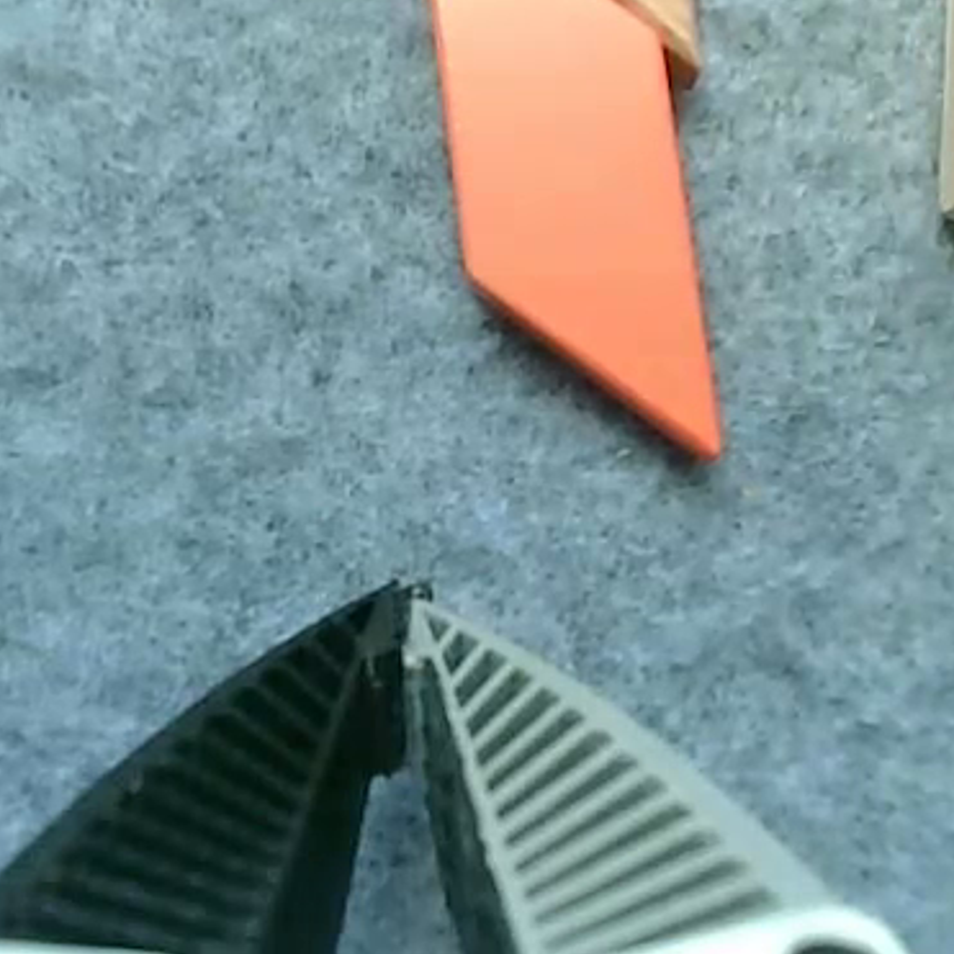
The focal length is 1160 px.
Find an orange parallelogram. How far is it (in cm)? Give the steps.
Location: (567, 171)
Edges: (454, 179), (678, 146)
Apparent size = √((678 - 454)² + (179 - 146)²) = 226 px
Physical size ≈ 2.5 cm
Distance = focal length × physical size / apparent size = 1160 × 2.5 / 226 = 12.8 cm
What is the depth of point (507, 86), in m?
0.13
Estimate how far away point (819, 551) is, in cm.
13.4
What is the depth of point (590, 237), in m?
0.13
